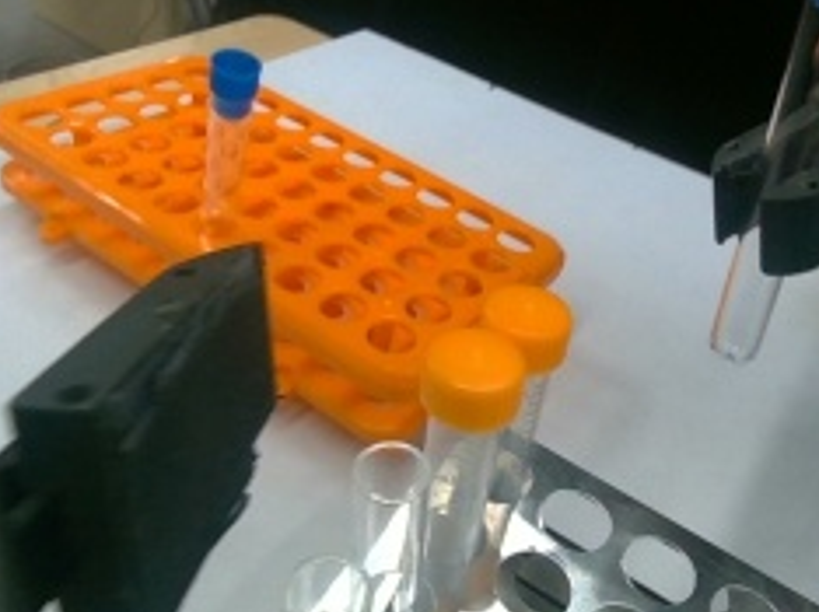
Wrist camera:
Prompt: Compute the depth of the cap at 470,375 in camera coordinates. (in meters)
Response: 0.151 meters.

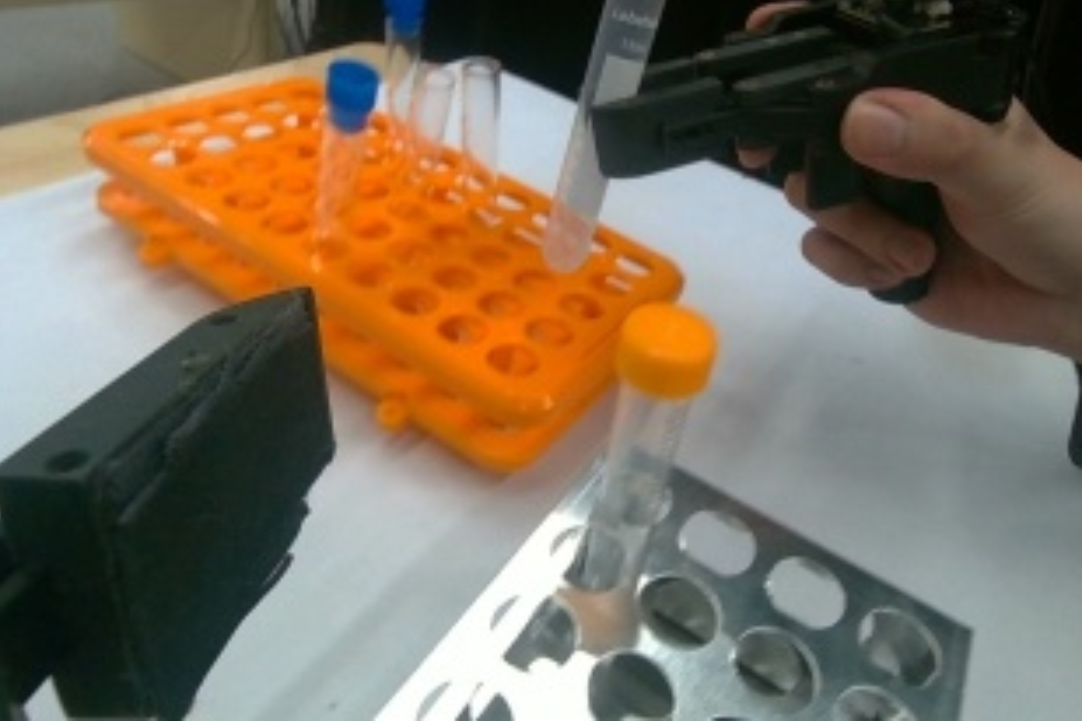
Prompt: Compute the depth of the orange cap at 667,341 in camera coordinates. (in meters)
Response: 0.158 meters.

